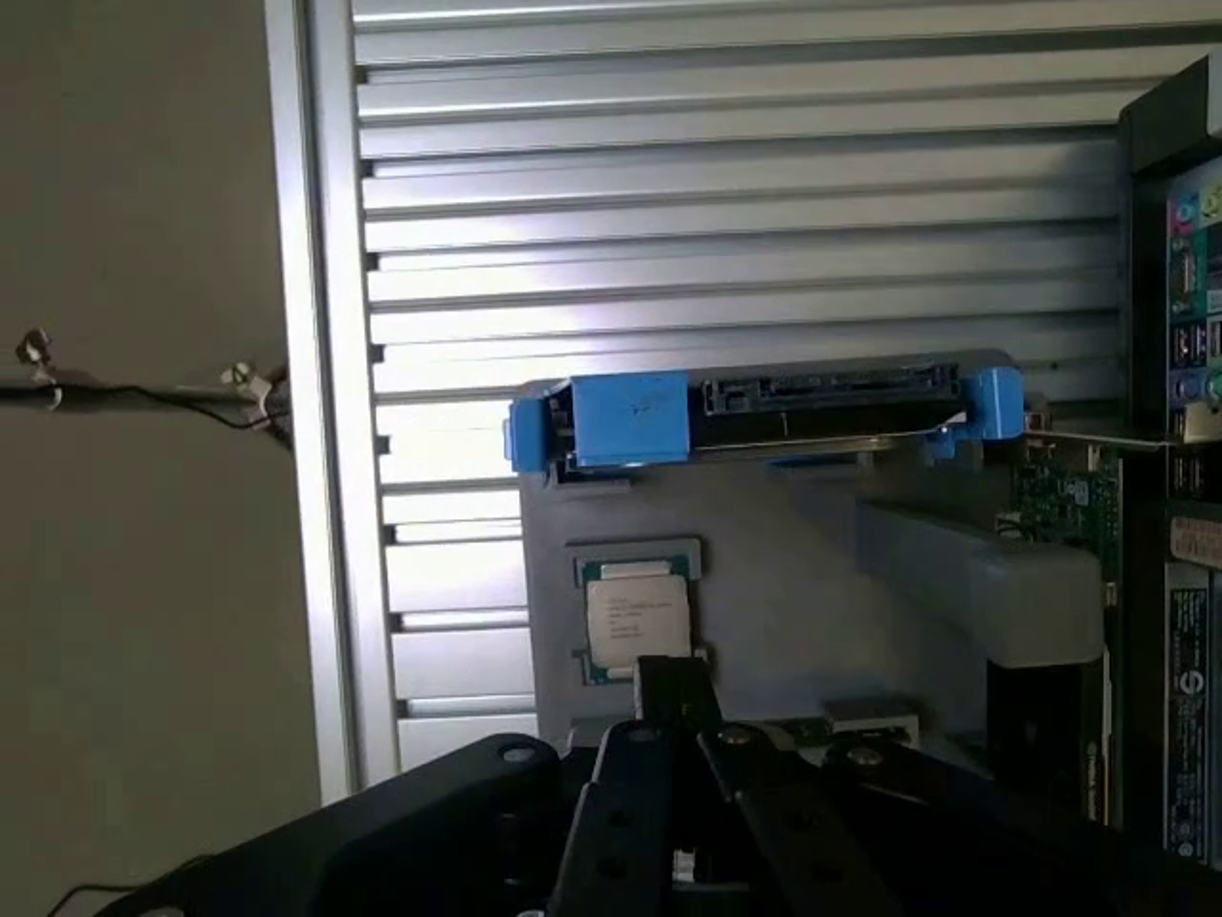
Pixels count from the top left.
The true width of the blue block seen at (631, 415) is 1 inch.
